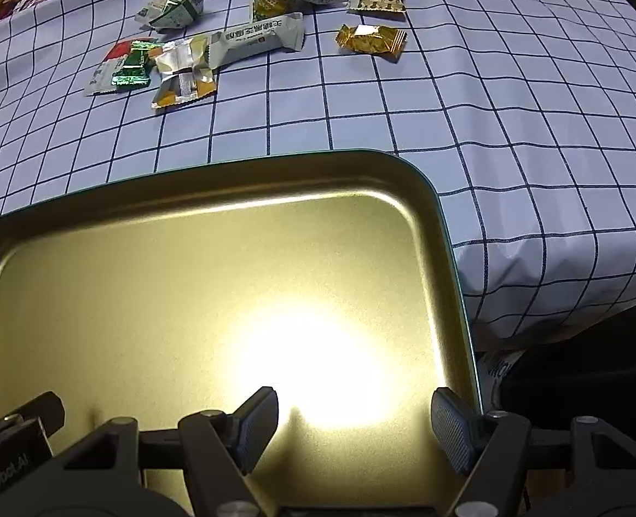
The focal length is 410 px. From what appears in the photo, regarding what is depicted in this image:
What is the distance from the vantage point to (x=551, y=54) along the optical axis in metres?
0.286

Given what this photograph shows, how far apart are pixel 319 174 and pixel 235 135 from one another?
7.8 centimetres

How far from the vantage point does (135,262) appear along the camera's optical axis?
214 mm

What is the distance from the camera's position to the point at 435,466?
0.165 m

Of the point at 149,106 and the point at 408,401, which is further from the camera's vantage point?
the point at 149,106

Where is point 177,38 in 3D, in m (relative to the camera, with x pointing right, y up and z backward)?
(-0.132, 0.202, -0.320)

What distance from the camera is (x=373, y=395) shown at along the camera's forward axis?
18.2 cm

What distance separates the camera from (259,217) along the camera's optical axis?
22.1 cm

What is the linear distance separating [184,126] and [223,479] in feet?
0.840

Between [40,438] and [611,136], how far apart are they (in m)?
0.385

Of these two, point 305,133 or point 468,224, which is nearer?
point 468,224

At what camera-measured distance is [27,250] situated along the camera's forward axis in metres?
0.219

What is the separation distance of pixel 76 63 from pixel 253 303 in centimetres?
33.6

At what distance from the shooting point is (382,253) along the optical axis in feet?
0.691

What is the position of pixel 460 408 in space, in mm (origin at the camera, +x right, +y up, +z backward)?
(38, -40, -100)

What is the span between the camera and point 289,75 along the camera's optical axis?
281mm

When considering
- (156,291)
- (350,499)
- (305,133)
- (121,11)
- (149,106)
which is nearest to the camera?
(350,499)
